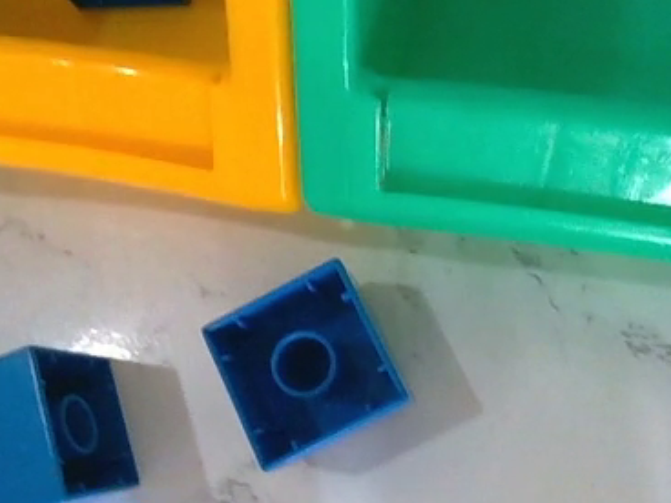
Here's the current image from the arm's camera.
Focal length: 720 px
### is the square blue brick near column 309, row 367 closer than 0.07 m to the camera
no

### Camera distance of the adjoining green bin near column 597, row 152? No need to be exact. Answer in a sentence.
The camera's distance to the adjoining green bin near column 597, row 152 comes out to 0.12 m.

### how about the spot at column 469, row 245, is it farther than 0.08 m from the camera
yes

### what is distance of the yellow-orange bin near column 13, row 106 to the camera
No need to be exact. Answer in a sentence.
The image puts the yellow-orange bin near column 13, row 106 at a depth of 0.15 m.

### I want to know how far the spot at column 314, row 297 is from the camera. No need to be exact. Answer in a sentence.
By my estimate, the spot at column 314, row 297 is 0.15 m from the camera.

